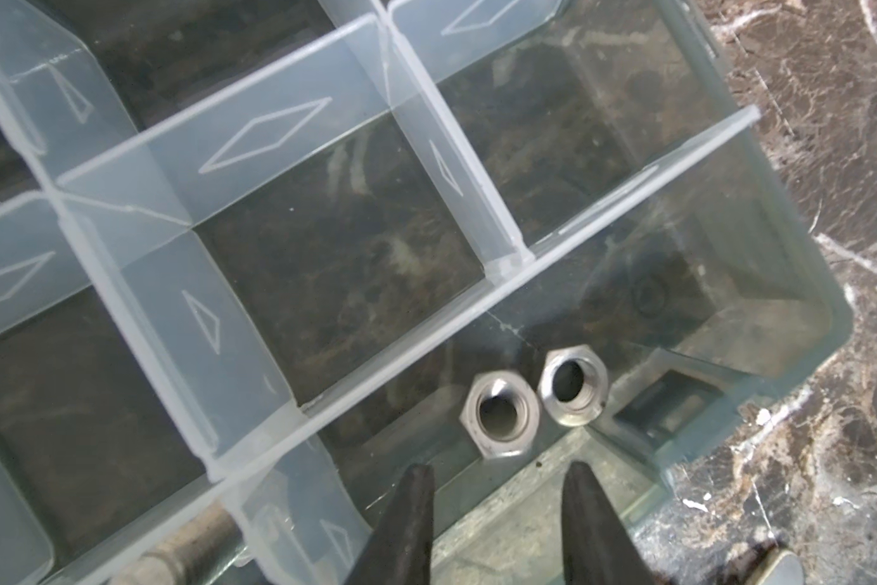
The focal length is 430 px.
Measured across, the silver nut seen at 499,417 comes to 2.5 cm.
